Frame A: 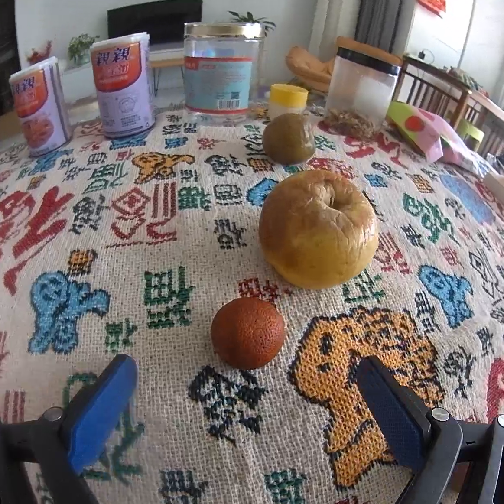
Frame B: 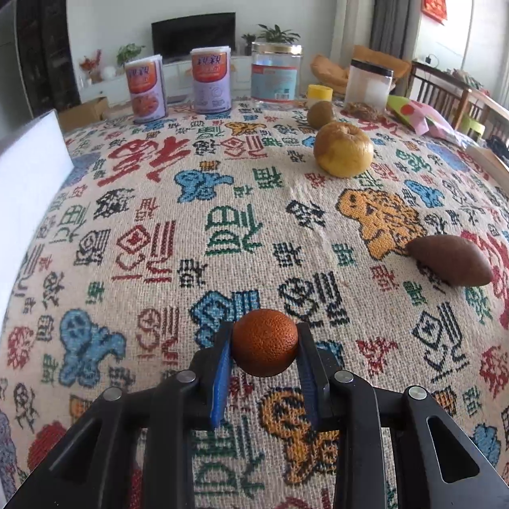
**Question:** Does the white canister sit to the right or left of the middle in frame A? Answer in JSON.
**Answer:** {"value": "left"}

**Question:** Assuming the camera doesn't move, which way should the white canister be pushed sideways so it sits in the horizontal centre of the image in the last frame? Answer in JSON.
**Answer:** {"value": "left"}

